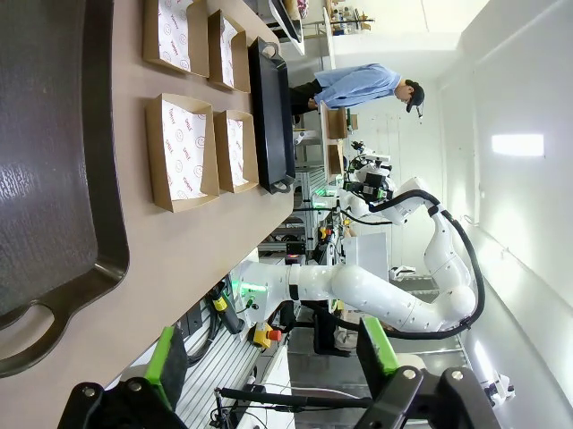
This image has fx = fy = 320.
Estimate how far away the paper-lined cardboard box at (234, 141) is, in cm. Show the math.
Actual span ≈ 15.9 cm
Opposite edges: (232, 109), (239, 191)
Apparent span = sqrt((239 - 232)^2 + (191 - 109)^2) = 82 px
Depth = focal length * actual span / apparent span = 320 * 15.9 / 82 = 62.0 cm
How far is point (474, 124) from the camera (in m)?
3.632
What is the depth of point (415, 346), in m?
3.944
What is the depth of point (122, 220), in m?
0.290
